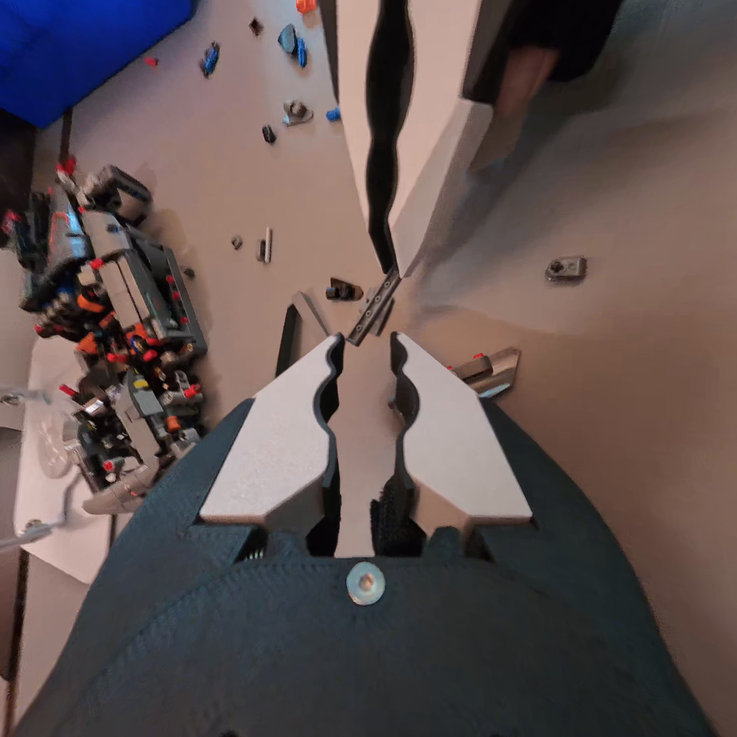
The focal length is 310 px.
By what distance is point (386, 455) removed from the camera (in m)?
0.173

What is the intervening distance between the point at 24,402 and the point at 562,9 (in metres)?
0.532

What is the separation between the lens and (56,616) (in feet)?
0.959

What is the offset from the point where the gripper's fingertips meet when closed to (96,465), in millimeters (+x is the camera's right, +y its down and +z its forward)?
(-183, 80, 56)

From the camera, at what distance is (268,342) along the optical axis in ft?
0.699

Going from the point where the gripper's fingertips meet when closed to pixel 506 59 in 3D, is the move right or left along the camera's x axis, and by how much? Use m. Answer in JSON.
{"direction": "right", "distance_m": 0.036}

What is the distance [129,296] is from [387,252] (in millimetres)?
183

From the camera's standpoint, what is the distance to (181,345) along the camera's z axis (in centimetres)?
23.0

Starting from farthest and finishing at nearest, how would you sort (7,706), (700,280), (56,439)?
(7,706) > (56,439) > (700,280)

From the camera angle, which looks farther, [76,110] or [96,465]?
[76,110]

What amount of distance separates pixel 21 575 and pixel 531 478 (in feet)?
1.696

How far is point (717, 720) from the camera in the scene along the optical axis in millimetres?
113

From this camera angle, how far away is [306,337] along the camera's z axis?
20.1cm

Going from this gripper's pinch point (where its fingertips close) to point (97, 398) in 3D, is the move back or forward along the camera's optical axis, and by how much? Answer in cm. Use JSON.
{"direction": "forward", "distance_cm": 6.2}

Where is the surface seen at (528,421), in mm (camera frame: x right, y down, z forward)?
(76, 25, 146)

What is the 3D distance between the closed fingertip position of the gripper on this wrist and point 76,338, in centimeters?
27.4

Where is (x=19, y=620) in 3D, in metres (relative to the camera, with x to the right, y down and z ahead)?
(-0.365, 0.263, 0.323)

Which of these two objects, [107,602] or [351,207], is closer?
[107,602]

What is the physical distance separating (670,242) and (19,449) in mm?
574

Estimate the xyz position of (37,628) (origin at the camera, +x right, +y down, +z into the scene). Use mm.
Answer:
(-325, 256, 304)

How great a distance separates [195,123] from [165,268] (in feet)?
0.419

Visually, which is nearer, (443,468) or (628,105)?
(443,468)

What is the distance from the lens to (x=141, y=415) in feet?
0.625

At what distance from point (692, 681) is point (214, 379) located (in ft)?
0.938

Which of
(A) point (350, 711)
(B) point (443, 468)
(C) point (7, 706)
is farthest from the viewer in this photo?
(C) point (7, 706)

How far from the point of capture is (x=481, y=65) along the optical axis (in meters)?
0.079

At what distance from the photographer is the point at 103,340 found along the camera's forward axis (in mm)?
221
